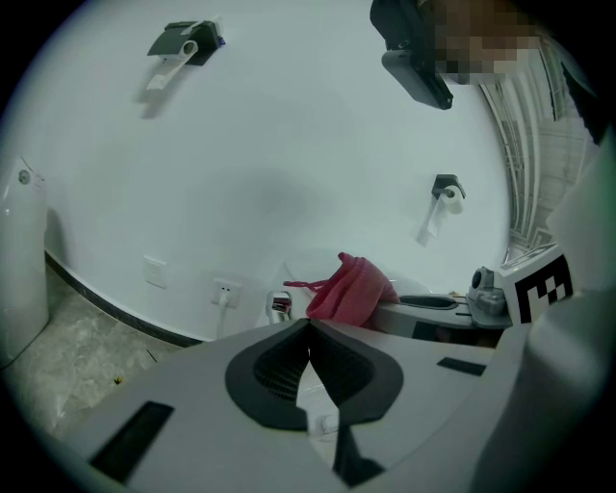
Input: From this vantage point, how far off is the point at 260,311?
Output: Roughly 47.4 centimeters.
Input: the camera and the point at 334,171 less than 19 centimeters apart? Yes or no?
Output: No.
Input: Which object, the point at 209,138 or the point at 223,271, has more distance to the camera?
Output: The point at 223,271.
